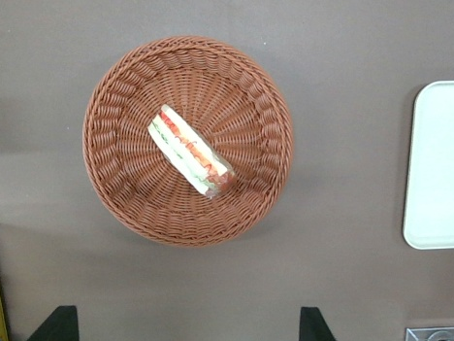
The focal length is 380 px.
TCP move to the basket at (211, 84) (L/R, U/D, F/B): 0.3 cm to the right; 14.2 cm up; 40.8 cm forward
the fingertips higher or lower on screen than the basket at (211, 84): lower
